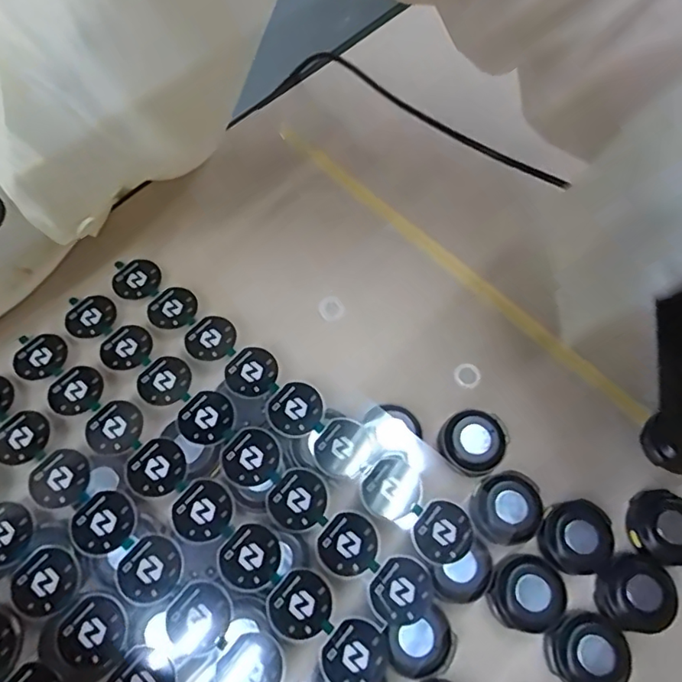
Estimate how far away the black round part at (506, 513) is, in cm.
23.4
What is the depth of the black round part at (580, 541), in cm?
23.0
